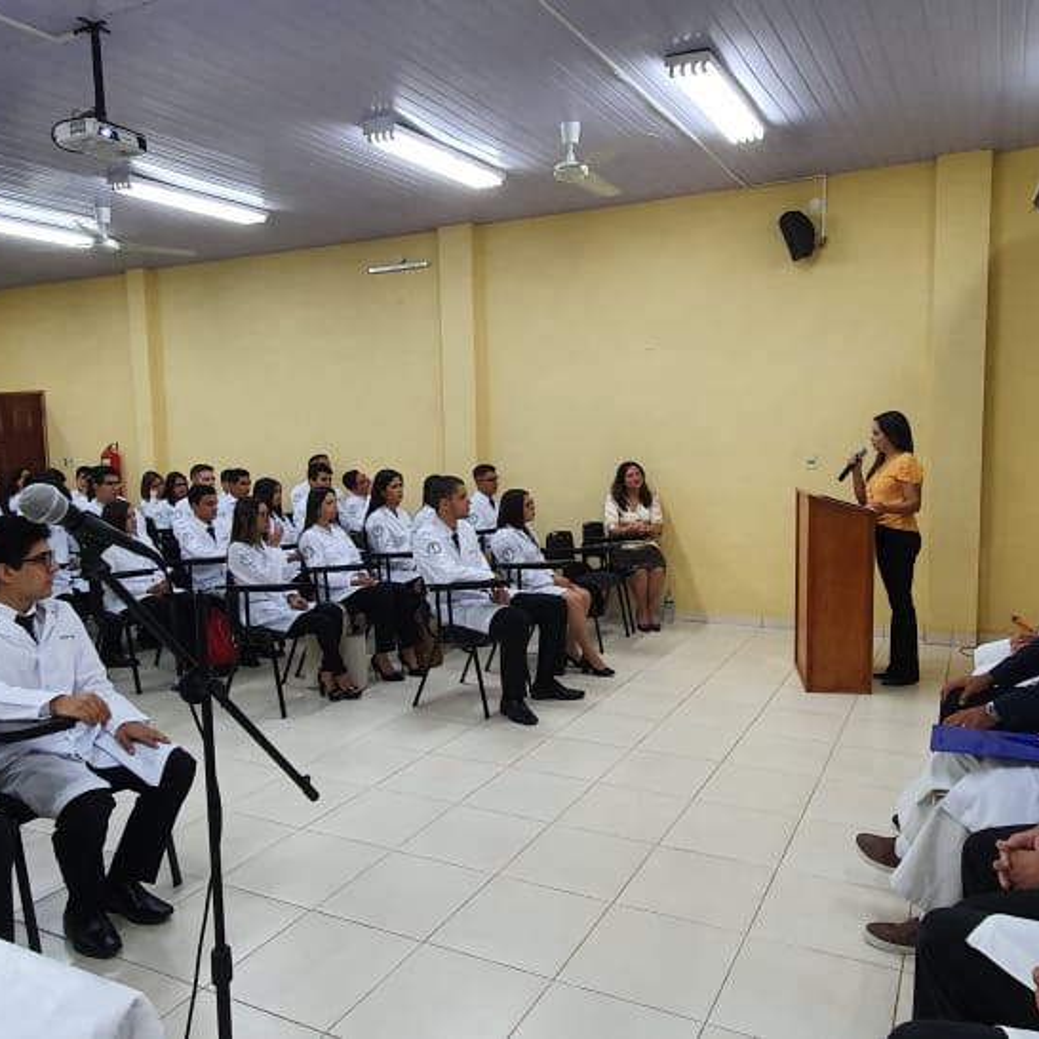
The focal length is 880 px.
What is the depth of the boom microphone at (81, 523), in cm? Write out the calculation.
Opposite edges: (13, 498), (165, 560)
Actual size across the view ≈ 28.2 cm
Apparent size = √((165 − 13)² + (560 − 498)²) = 164 px
Distance from the camera = focal length × actual size ÷ apparent size = 880 × 28.2 ÷ 164 = 151.3 cm
